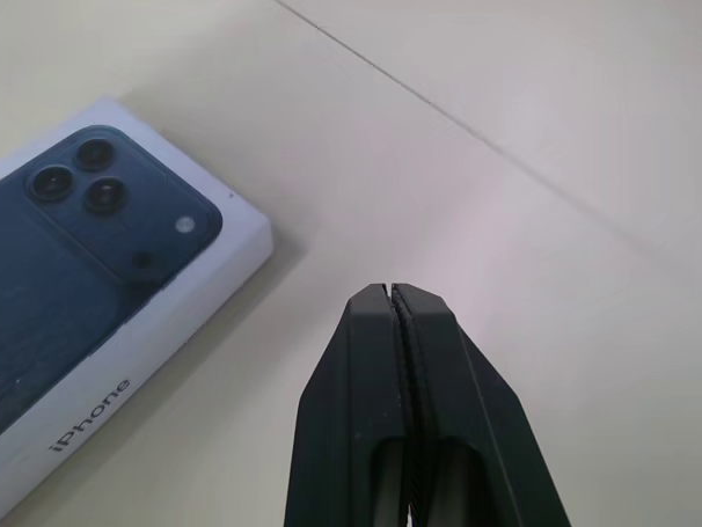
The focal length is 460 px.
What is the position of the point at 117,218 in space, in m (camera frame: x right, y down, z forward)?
(-0.086, -0.017, 0.168)

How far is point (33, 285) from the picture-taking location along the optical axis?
152 mm

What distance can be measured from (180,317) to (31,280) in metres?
0.050

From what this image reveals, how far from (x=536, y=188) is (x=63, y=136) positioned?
223 mm

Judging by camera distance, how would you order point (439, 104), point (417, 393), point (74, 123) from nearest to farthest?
1. point (417, 393)
2. point (74, 123)
3. point (439, 104)

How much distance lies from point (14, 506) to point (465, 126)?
0.262 meters

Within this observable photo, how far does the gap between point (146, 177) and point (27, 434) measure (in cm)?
9.7

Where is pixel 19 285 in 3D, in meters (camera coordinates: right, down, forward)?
(-0.111, 0.007, 0.151)

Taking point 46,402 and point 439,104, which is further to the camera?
point 439,104

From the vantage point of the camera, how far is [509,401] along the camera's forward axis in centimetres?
6.5

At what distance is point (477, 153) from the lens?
0.249 metres

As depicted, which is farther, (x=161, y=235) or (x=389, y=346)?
(x=161, y=235)

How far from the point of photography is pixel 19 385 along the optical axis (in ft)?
0.445

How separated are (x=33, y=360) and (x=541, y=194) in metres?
0.232

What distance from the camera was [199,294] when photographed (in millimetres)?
164

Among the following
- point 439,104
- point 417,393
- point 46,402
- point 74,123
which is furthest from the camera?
point 439,104

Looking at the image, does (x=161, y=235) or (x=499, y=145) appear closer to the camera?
(x=161, y=235)

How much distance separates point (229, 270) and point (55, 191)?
2.83 inches

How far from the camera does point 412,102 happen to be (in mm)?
262

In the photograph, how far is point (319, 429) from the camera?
0.197ft

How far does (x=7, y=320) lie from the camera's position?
14.5 cm

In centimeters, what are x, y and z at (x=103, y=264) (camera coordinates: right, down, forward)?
(-8.6, 0.0, 15.8)

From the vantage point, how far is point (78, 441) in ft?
0.511
